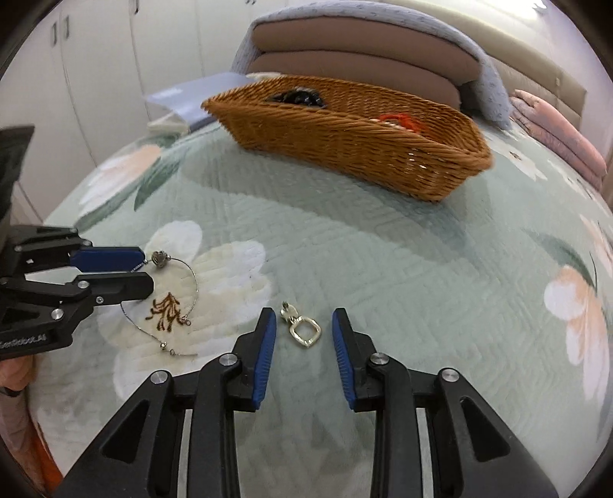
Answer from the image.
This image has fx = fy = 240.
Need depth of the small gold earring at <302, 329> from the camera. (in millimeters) 120 mm
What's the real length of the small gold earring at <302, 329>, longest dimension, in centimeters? 2.7 cm
